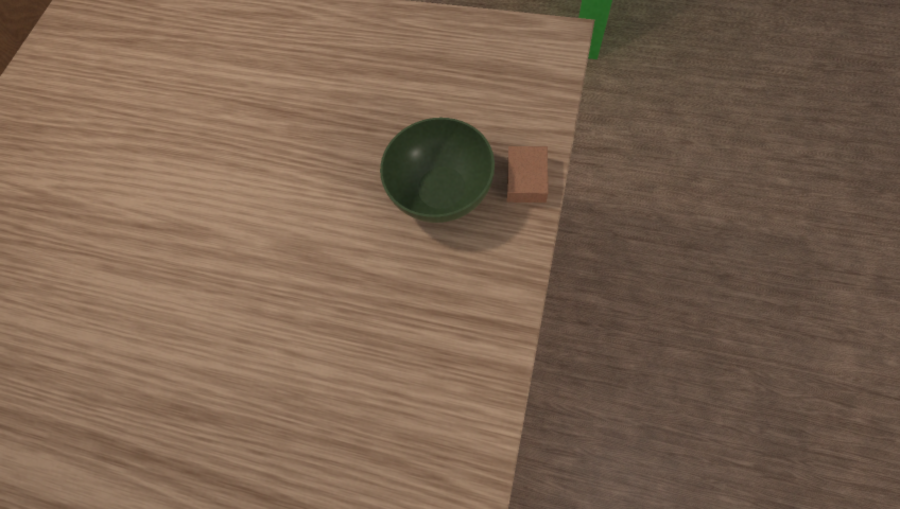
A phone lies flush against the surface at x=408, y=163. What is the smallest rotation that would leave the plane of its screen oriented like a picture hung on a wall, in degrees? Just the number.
45
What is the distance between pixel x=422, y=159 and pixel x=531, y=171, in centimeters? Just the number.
14.7
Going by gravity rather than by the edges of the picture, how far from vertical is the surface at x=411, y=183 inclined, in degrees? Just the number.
56
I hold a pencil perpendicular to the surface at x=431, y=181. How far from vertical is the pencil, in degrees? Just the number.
0
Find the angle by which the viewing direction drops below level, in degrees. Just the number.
68
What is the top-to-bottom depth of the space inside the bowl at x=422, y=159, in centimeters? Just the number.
5.6
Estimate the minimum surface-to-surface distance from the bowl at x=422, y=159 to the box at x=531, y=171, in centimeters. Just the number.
2.2
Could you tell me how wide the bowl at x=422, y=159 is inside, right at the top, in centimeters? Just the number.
13.6
